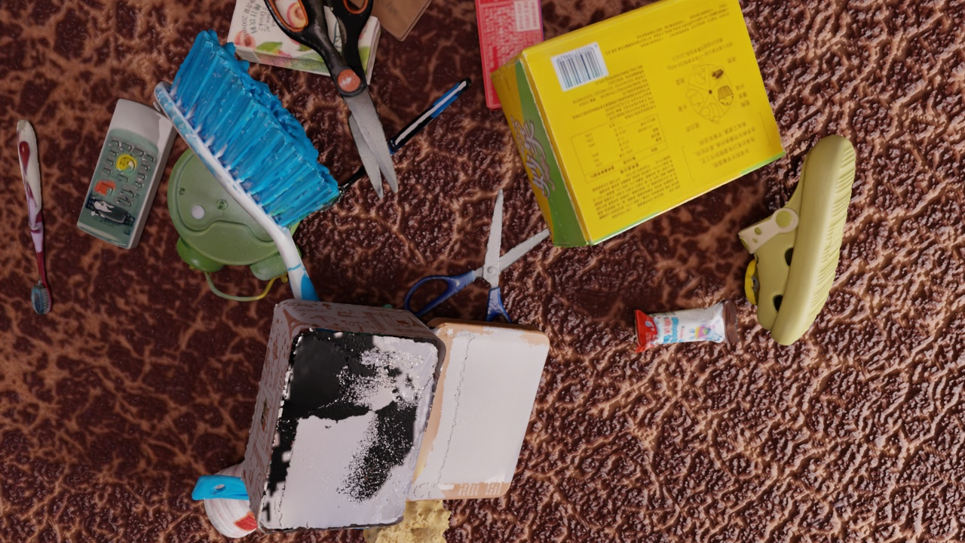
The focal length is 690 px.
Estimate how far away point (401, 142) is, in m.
0.64
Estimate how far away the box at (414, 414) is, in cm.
61.0
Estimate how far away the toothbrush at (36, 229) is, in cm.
66.2
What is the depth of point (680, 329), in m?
0.65
